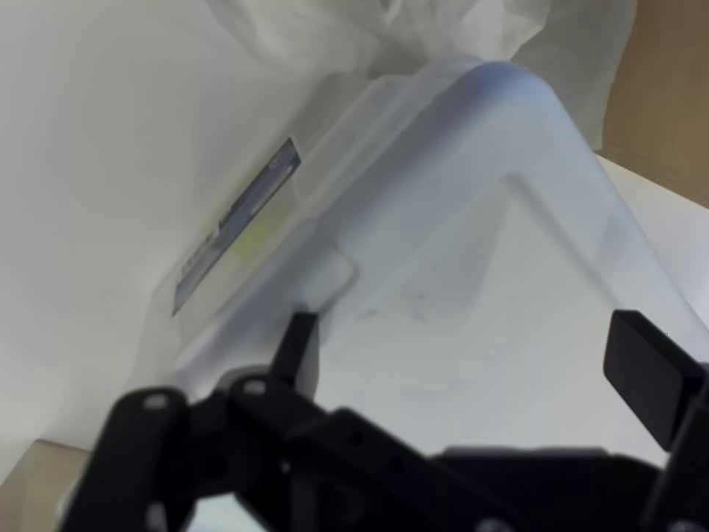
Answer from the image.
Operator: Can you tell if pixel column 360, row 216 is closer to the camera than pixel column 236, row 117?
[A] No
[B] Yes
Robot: [B] Yes
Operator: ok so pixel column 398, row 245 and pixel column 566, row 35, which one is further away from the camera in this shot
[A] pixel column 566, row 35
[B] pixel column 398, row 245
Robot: [A] pixel column 566, row 35
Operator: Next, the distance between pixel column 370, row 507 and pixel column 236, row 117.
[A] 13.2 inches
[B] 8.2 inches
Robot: [B] 8.2 inches
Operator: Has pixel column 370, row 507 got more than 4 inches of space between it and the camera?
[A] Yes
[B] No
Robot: [B] No
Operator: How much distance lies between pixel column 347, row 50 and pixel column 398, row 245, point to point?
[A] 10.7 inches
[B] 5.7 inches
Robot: [B] 5.7 inches
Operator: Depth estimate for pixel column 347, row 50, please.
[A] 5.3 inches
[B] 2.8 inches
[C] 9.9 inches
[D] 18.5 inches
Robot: [C] 9.9 inches
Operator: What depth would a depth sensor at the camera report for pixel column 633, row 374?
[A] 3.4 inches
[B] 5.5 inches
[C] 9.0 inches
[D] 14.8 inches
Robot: [B] 5.5 inches
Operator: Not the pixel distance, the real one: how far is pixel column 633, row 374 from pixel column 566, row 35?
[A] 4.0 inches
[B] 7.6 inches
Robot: [B] 7.6 inches
